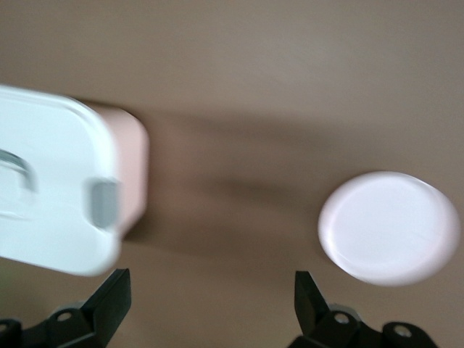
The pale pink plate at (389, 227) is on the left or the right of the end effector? right
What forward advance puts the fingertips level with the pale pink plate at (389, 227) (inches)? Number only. 10.9
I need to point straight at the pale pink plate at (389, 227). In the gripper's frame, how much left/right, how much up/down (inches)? 10.4 to the right and 2.2 down
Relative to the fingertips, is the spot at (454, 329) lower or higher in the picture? lower
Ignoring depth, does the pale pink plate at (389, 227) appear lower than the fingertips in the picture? no
